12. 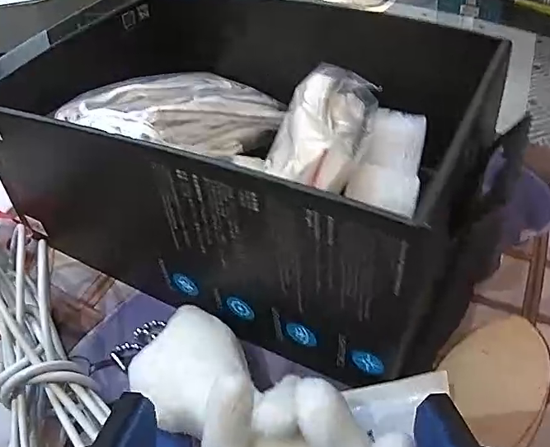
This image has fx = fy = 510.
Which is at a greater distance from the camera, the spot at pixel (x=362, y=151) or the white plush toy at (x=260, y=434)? the spot at pixel (x=362, y=151)
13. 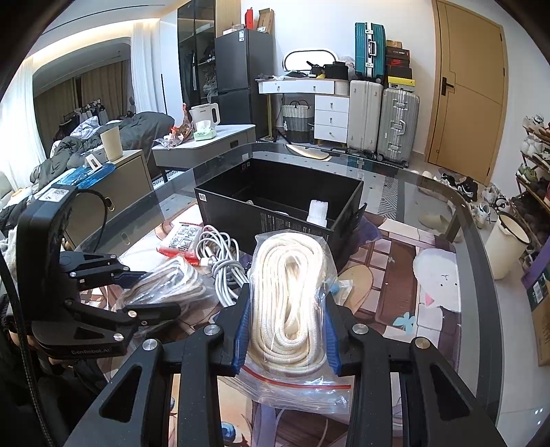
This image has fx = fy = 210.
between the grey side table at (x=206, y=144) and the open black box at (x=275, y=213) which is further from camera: the grey side table
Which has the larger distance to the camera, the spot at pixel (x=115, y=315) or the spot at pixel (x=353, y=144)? the spot at pixel (x=353, y=144)
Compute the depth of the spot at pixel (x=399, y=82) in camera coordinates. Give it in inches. 50.5in
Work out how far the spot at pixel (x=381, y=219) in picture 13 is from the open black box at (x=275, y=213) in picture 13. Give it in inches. 7.8in
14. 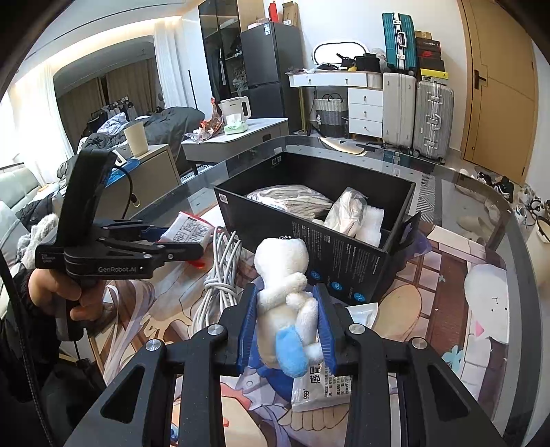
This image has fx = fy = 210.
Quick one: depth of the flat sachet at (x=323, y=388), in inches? 4.7in
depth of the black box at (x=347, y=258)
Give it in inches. 5.6in
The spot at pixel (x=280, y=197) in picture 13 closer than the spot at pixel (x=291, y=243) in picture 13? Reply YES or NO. NO
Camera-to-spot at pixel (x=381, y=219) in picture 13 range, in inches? 12.1in
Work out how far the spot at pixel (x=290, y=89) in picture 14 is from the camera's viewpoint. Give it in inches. 75.6in
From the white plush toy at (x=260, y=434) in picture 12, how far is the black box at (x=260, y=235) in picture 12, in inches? 1.9in
